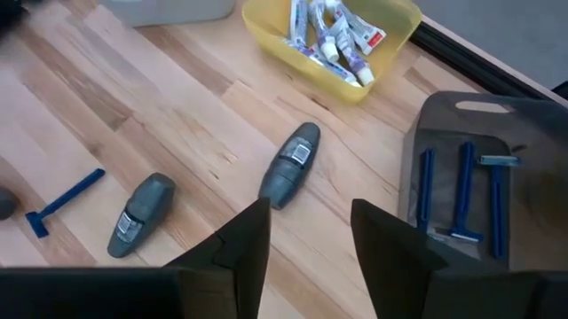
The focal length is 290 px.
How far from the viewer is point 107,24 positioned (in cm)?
45.1

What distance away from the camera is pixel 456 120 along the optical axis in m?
0.337

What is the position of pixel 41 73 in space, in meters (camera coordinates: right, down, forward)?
(-0.375, -0.136, 0.441)

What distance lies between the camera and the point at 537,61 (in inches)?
49.46

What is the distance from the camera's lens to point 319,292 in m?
0.336

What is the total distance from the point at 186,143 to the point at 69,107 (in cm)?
19.6

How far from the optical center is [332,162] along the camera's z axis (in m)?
0.368

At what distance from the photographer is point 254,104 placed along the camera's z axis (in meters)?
0.396

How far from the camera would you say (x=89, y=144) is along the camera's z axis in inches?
15.96

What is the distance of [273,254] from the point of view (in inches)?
13.77

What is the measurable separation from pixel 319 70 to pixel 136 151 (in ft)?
0.883

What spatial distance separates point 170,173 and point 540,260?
0.445 m

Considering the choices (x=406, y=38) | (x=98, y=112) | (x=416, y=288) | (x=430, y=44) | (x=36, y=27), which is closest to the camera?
(x=416, y=288)

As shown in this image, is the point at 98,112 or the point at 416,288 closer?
the point at 416,288

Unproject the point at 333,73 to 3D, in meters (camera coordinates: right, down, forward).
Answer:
(0.055, -0.099, 0.324)

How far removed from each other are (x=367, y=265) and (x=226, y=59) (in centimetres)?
38.8

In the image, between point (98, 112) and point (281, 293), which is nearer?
point (281, 293)

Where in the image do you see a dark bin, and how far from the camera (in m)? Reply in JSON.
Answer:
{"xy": [461, 116], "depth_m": 0.329}
